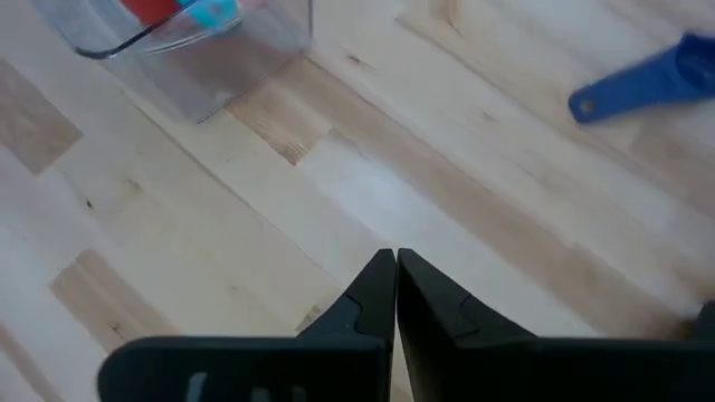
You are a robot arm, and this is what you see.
Input: Depth reading at the spot at pixel (276,288)?
(A) 46.8cm
(B) 24.9cm
Output: (B) 24.9cm
Input: Quick one: depth of the spot at pixel (593,20)?
(A) 31.6cm
(B) 15.3cm
Output: (A) 31.6cm
Input: What's the spatial distance between the spot at pixel (358,283) and the spot at pixel (200,284)?
(A) 31.3cm
(B) 20.7cm
Output: (B) 20.7cm
Input: Work out how far the spot at pixel (599,29) is from the spot at pixel (593,20). [cm]
Output: 1.0cm
Input: What is the depth value of the spot at pixel (620,254)?
(A) 25.4cm
(B) 14.2cm
(C) 81.4cm
(D) 45.4cm
Output: (A) 25.4cm
Input: Could you estimate how far the spot at pixel (200,284) is from the camera?
(A) 25.0cm
(B) 5.6cm
(C) 53.0cm
(D) 11.8cm
Output: (A) 25.0cm
Input: How far into the scene is the spot at pixel (358,283), counting from the camera?
(A) 4.1cm
(B) 29.2cm
(C) 8.0cm
(D) 15.2cm
Output: (C) 8.0cm
Input: In this picture, how far from the camera is the spot at pixel (599,29)?
(A) 21.7cm
(B) 31.3cm
Output: (B) 31.3cm
